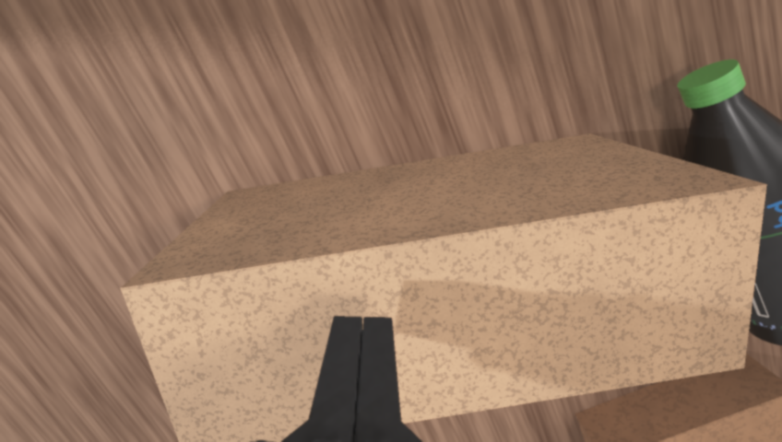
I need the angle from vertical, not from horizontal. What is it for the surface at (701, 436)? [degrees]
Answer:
90
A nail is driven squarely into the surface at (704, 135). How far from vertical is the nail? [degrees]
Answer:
72
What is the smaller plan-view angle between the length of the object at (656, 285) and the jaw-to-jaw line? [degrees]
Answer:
10
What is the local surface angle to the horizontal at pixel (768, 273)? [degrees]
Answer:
43
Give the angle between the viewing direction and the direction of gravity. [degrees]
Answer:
19
